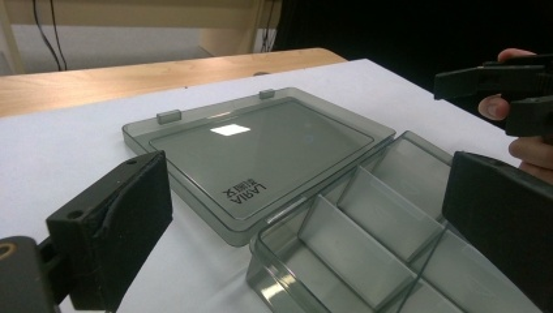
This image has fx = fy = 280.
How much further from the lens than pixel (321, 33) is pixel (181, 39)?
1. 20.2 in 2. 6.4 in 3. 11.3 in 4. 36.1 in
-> 4
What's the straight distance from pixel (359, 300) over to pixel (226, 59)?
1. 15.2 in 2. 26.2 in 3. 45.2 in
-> 1
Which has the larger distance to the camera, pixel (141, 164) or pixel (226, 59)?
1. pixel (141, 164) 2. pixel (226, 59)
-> 2
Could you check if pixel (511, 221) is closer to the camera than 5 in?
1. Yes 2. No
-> 1
